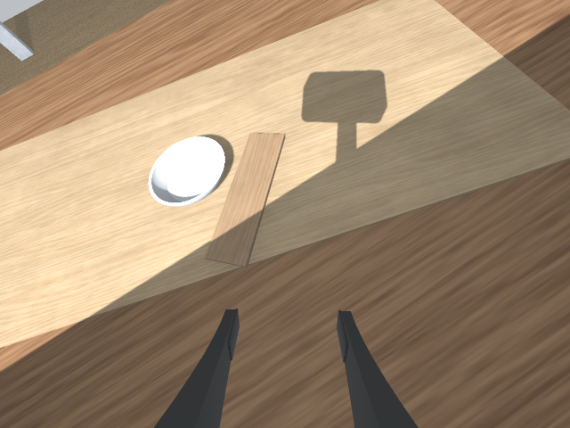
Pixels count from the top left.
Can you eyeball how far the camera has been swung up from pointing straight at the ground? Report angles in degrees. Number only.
29
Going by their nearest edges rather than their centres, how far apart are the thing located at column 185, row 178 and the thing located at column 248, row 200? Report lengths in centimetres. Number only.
0.9
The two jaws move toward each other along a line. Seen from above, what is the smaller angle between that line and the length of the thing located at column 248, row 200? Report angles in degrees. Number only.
77
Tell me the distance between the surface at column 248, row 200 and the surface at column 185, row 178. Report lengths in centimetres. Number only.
6.8
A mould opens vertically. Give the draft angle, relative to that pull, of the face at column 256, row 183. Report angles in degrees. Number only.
90
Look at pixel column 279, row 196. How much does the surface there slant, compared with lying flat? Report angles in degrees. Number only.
0
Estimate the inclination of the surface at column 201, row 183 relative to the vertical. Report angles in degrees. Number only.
90
